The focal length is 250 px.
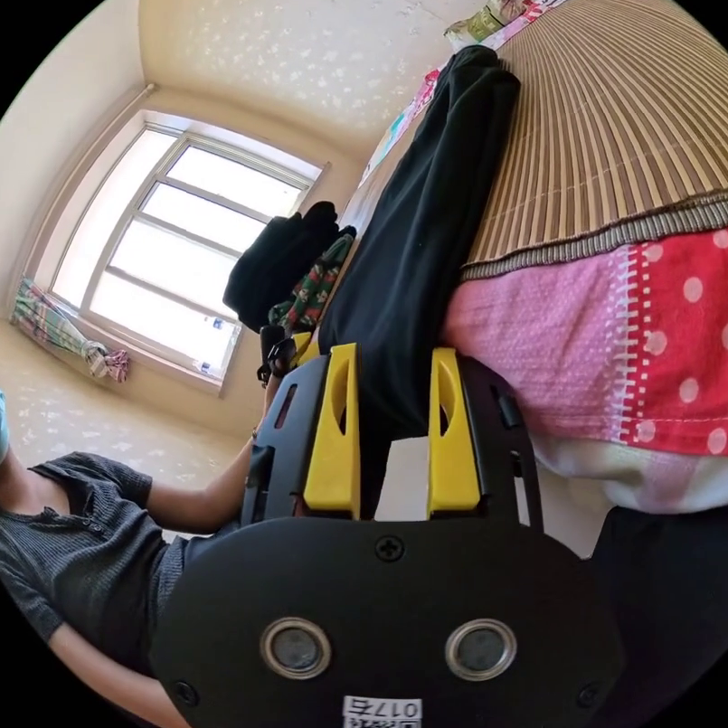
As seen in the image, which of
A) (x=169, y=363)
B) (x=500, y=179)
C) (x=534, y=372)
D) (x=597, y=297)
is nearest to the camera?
(x=597, y=297)

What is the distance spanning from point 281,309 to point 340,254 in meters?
0.189

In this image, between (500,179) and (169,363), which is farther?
(169,363)

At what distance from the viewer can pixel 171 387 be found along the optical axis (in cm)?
133.0

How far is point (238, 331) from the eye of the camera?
146.9 cm

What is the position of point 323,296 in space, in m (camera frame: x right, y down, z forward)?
(-0.093, -0.152, 0.555)

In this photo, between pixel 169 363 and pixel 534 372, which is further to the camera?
pixel 169 363

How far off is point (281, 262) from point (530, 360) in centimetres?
56.7

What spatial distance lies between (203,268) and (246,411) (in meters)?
1.000

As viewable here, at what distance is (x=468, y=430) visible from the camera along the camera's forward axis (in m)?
0.074

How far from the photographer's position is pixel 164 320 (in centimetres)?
139.8

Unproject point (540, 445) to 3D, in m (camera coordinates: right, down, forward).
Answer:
(0.078, 0.037, 0.092)

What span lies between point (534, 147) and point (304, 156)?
6.390 feet

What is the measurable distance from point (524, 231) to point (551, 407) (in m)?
0.084

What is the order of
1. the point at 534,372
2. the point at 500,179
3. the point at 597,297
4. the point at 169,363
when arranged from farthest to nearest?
the point at 169,363, the point at 500,179, the point at 534,372, the point at 597,297

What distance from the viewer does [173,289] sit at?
55.39 inches

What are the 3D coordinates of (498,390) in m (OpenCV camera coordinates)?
(0.050, 0.010, 0.085)

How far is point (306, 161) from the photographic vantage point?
142.5 centimetres

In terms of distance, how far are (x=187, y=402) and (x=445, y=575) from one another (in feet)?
5.757

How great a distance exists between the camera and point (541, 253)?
0.086m

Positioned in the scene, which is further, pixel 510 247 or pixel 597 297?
pixel 510 247

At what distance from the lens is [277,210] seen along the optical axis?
161.2cm

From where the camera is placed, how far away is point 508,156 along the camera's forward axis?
127mm
